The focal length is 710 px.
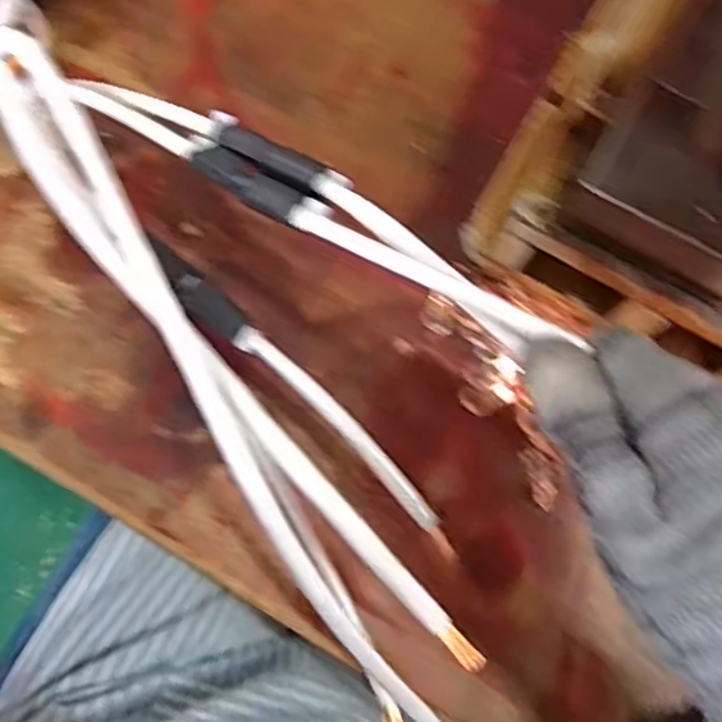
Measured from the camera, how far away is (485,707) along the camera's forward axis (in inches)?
13.19

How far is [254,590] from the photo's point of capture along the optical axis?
0.343 metres

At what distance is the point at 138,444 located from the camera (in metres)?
0.350

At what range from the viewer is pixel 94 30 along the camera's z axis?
1.300 feet

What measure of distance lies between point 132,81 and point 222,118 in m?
0.118

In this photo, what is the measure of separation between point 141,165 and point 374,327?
6.19 inches

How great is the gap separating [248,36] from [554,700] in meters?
0.378

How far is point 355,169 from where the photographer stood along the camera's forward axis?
1.275 ft

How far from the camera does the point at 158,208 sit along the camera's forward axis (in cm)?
36.8

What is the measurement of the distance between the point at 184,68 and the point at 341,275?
0.517ft

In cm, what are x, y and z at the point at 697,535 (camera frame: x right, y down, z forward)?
(9.0, 4.6, 21.0)

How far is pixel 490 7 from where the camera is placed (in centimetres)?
42.7

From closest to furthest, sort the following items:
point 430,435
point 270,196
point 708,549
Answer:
point 708,549, point 270,196, point 430,435

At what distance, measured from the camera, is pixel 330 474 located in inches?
14.03

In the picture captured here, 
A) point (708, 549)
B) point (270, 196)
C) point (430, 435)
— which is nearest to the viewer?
point (708, 549)

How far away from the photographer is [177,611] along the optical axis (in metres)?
0.449

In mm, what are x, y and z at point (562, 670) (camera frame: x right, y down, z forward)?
(86, 134, 342)

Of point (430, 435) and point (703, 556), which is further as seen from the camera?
point (430, 435)

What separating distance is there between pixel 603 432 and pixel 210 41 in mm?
320

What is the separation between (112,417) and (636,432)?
24.4 cm

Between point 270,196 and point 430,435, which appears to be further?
point 430,435

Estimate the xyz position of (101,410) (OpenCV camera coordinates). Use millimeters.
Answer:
(-132, 23, 353)

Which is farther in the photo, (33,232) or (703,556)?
(33,232)
